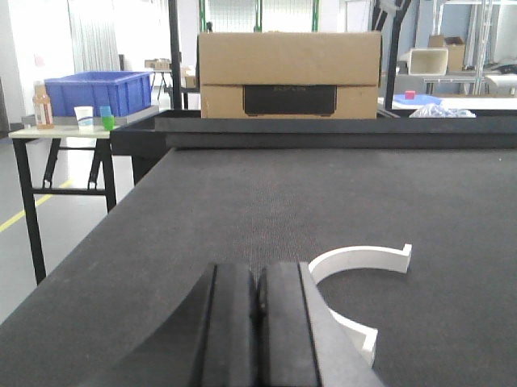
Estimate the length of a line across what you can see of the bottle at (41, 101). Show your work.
Real span ≈ 16.5 cm
Opposite edges: (39, 81), (45, 126)
Span in the image = √((45 - 39)² + (126 - 81)²) = 45 px
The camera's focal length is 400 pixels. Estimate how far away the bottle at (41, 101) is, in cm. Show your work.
Distance = focal length · real span / span in the image = 400 · 16.5 / 45 = 146.7 cm
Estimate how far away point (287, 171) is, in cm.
84.3
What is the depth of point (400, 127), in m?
1.015
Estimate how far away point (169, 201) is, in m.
0.684
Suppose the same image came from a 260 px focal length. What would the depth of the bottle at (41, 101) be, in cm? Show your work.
Distance = focal length · real span / span in the image = 260 · 16.5 / 45 = 95.3 cm
